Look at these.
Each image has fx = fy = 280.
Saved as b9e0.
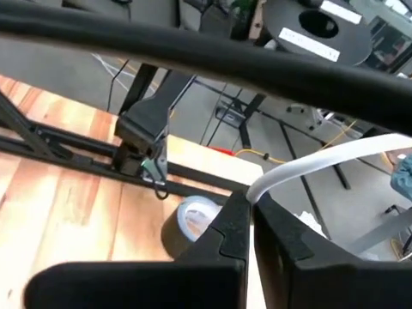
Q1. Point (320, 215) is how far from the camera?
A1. 234 cm

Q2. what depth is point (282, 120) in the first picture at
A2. 331 cm

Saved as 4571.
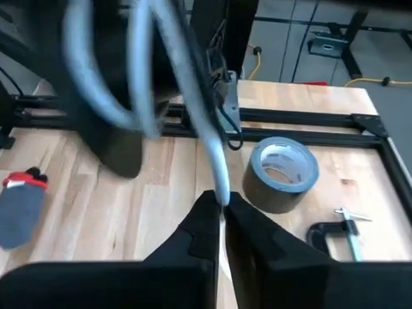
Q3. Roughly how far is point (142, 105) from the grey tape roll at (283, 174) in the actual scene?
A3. 45 cm

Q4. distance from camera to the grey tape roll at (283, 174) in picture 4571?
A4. 50 cm

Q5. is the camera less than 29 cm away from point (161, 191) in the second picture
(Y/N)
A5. N

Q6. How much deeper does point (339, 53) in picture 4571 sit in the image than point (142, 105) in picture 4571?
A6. 211 cm

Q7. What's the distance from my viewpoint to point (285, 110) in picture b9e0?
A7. 352 cm

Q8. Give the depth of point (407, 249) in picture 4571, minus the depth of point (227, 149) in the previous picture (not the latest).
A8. -184 cm

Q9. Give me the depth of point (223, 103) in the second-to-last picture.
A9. 266 cm

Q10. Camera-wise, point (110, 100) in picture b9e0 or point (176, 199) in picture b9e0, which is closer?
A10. point (176, 199) in picture b9e0

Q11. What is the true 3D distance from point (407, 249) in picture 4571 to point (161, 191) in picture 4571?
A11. 40 cm

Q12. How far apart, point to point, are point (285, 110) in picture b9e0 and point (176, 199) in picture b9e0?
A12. 318 cm

